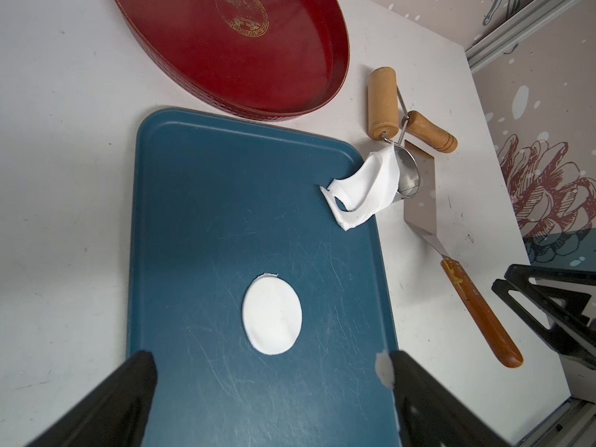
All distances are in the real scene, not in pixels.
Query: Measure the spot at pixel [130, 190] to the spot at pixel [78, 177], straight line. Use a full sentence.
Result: The actual distance between the spot at pixel [130, 190] and the spot at pixel [78, 177] is close to 3.8 cm.
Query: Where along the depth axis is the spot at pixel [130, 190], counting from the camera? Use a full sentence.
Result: The spot at pixel [130, 190] has a depth from the camera of 20.1 cm.
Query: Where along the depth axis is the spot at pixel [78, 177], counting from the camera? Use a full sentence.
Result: The camera is separated from the spot at pixel [78, 177] by 18.4 cm.
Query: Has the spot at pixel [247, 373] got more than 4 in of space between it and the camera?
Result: yep
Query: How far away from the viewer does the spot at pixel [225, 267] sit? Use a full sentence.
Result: In this image, the depth of the spot at pixel [225, 267] is roughly 22.5 cm.
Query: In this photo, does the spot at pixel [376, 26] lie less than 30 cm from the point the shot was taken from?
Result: nope
